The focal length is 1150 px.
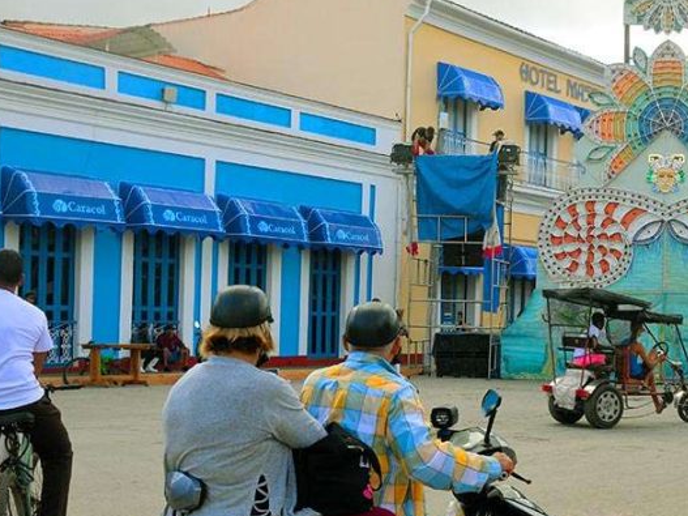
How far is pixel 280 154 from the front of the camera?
79.1 ft

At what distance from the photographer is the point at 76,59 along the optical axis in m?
20.6

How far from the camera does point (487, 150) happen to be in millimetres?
30256

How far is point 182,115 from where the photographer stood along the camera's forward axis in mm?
22120

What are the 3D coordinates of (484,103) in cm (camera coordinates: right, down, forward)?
(361, -393, 2941)

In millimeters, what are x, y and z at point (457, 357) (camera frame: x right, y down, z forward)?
(2412, 2106, 24229)

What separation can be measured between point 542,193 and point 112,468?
77.9ft

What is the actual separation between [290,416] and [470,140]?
1069 inches

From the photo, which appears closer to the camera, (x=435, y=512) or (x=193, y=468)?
(x=193, y=468)

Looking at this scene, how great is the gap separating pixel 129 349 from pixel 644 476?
1093 cm

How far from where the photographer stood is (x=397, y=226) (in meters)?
27.0

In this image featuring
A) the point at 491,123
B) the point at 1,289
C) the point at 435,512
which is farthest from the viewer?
the point at 491,123

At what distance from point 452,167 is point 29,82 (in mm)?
9266

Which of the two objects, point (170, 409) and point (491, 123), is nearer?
point (170, 409)

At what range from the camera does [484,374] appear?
24.2 m

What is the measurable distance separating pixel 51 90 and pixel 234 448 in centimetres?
1750

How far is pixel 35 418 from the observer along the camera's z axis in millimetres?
5824

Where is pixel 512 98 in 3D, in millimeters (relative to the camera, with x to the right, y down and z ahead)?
(4647, -4390, 31687)

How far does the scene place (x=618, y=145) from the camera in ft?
78.5

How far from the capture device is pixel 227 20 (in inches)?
1241

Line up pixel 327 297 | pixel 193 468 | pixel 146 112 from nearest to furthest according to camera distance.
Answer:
pixel 193 468 < pixel 146 112 < pixel 327 297

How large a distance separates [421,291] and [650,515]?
20.3m
